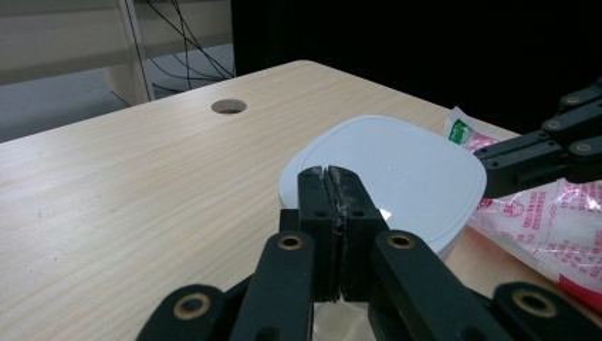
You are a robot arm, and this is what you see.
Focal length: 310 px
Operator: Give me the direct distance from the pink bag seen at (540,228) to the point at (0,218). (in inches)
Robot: It's about 17.1 in.
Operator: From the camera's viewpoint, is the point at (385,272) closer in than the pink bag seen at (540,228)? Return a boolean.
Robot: true
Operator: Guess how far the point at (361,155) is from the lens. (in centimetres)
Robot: Roughly 14.4 cm from the viewpoint.
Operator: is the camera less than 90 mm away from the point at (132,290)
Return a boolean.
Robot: false
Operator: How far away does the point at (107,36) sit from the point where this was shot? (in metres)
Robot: 1.381 m or so.
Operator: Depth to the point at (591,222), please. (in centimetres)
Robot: Maybe 22.8 cm.
